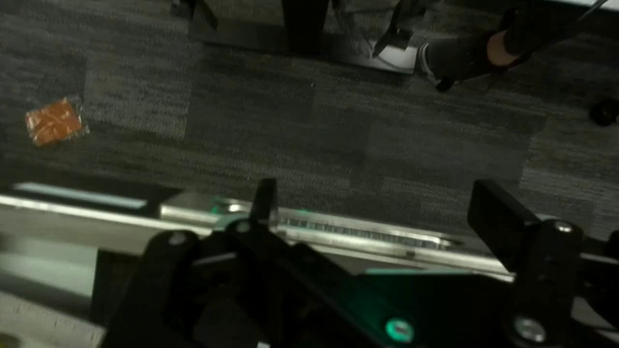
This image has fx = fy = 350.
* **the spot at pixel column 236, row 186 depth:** 46 inches
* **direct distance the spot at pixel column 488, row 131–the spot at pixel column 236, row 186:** 33 inches
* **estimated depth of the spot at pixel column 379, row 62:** 42 inches
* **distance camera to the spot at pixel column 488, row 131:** 45 inches
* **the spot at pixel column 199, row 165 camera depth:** 45 inches
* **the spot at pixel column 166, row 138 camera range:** 45 inches
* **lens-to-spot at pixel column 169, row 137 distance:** 45 inches
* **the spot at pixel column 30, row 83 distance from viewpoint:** 45 inches
